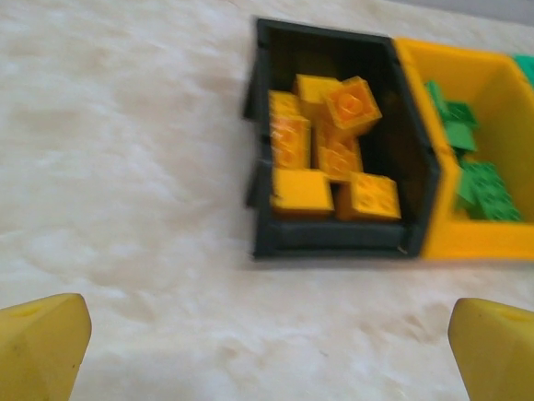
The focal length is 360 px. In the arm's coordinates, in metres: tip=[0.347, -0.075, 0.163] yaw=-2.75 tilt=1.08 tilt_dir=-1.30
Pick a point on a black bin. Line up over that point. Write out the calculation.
Black bin: at (337, 238)
Where the gripper would land: (210, 380)
Offset right in the image ≈ 0.072 m
Offset up in the image ≈ 0.083 m
Image right, in the arm's axes = (cos(yaw), sin(yaw)) = (cos(-2.75), sin(-2.75)) = (-0.924, -0.382)
Image up, in the arm's axes = (-sin(yaw), cos(yaw)) = (0.382, -0.924)
Move = offset right × image right + offset up × image up = 0.072 × (-0.924, -0.382) + 0.083 × (0.382, -0.924) = (-0.035, -0.104) m
Goal = tip + move = (0.347, -0.075) + (-0.035, -0.104) = (0.312, -0.179) m
Length of the move = √((-0.035)² + (-0.104)²) = 0.110 m
Lined up before the move (within 0.02 m)? 0.110 ≥ 0.02, so no
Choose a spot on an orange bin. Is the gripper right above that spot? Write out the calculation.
Orange bin: at (493, 240)
Where the gripper would land: (210, 380)
Offset right in the image ≈ 0.192 m
Offset up in the image ≈ 0.092 m
Image right, in the arm's axes = (cos(yaw), sin(yaw)) = (cos(-2.75), sin(-2.75)) = (-0.924, -0.382)
Image up, in the arm's axes = (-sin(yaw), cos(yaw)) = (0.382, -0.924)
Move = offset right × image right + offset up × image up = 0.192 × (-0.924, -0.382) + 0.092 × (0.382, -0.924) = (-0.142, -0.158) m
Goal = tip + move = (0.347, -0.075) + (-0.142, -0.158) = (0.205, -0.233) m
Length of the move = √((-0.142)² + (-0.158)²) = 0.212 m
Lined up (within 0.02 m)? 0.212 ≥ 0.02, so no
